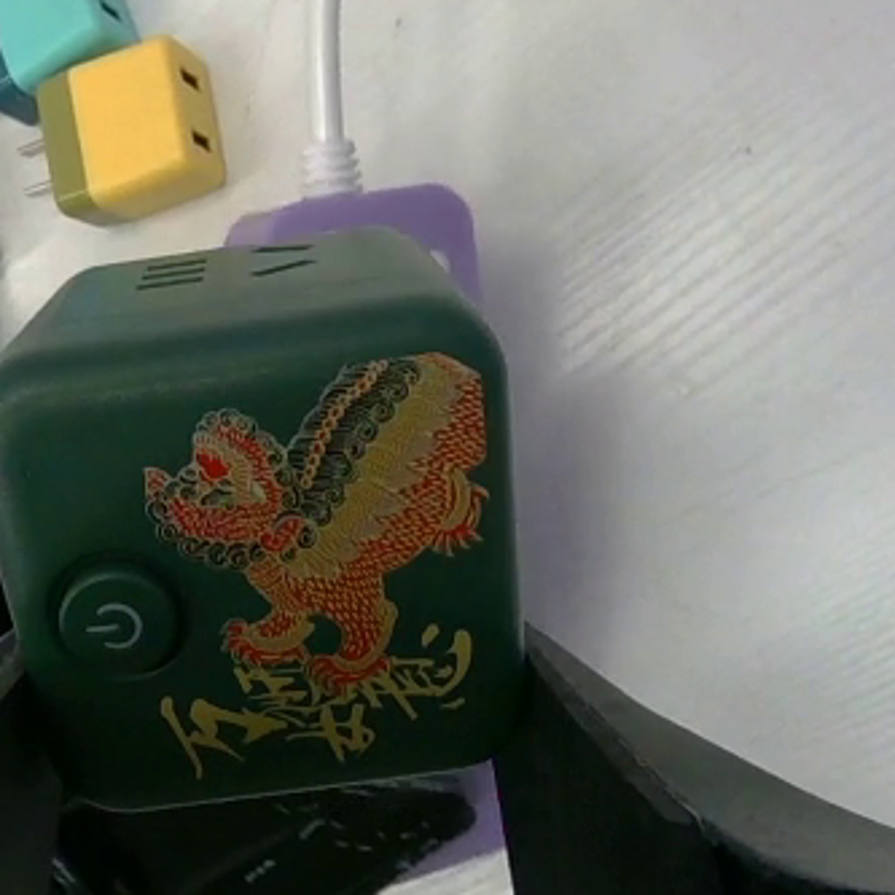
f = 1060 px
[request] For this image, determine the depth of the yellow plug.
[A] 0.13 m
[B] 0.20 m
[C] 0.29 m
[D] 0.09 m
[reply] C
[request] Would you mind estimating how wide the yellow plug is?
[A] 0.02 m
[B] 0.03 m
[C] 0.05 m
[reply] C
